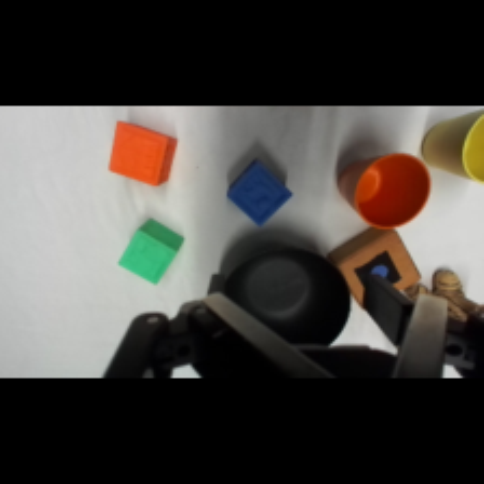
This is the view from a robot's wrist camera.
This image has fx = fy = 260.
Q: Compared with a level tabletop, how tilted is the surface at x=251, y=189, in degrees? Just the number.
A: 2
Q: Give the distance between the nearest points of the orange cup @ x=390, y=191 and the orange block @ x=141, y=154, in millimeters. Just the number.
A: 202
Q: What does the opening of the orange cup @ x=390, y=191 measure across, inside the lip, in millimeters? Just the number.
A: 73
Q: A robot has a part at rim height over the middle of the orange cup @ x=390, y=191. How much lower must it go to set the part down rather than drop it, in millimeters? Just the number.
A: 75
